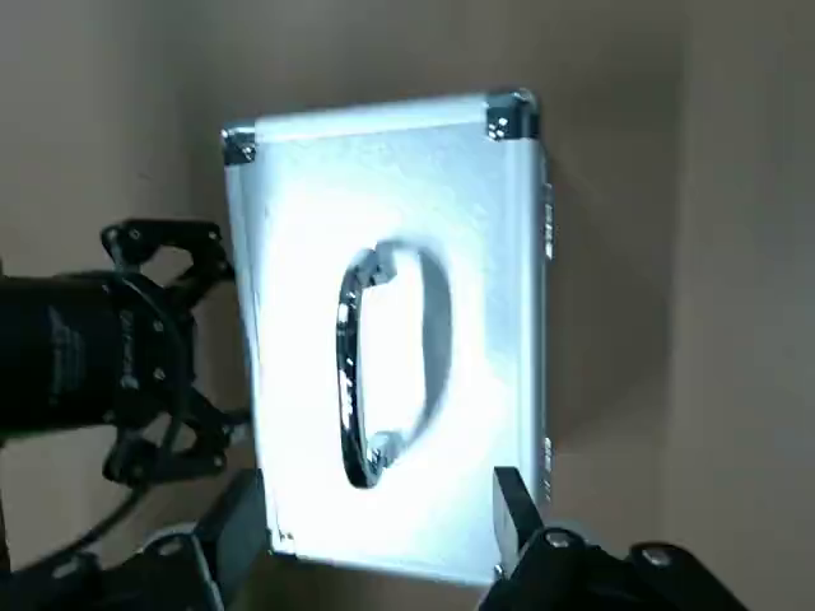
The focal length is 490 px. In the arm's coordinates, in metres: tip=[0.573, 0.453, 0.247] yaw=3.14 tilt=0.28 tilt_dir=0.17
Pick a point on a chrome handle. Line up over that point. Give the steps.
Chrome handle: at (366, 457)
Where the gripper would land: (442, 390)
Gap right in the picture ≈ -0.026 m
Gap up in the picture ≈ -0.020 m
Picture right, in the arm's axes = (cos(yaw), sin(yaw)) = (cos(3.14), sin(3.14)) = (-1.000, 0.002)
Picture up, in the arm's axes = (-sin(yaw), cos(yaw)) = (-0.002, -1.000)
Move = gap right × picture right + gap up × picture up = -0.026 × (-1.000, 0.002) + (-0.020) × (-0.002, -1.000) = (0.026, 0.020) m
New position = tip + move = (0.573, 0.453) + (0.026, 0.020) = (0.599, 0.473) m
Length of the move = √(0.026² + 0.020²) = 0.033 m
Already lined up (within 0.02 m)? 0.033 ≥ 0.02, so no
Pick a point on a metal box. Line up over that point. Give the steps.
Metal box: at (389, 222)
Where the gripper would land: (442, 390)
Gap right in the picture ≈ -0.025 m
Gap up in the picture ≈ 0.081 m
Picture right, in the arm's axes = (cos(yaw), sin(yaw)) = (cos(3.14), sin(3.14)) = (-1.000, 0.002)
Picture up, in the arm's axes = (-sin(yaw), cos(yaw)) = (-0.002, -1.000)
Move = gap right × picture right + gap up × picture up = -0.025 × (-1.000, 0.002) + 0.081 × (-0.002, -1.000) = (0.025, -0.081) m
New position = tip + move = (0.573, 0.453) + (0.025, -0.081) = (0.598, 0.372) m
Length of the move = √(0.025² + (-0.081)²) = 0.085 m
Already lined up (within 0.02 m)? 0.085 ≥ 0.02, so no
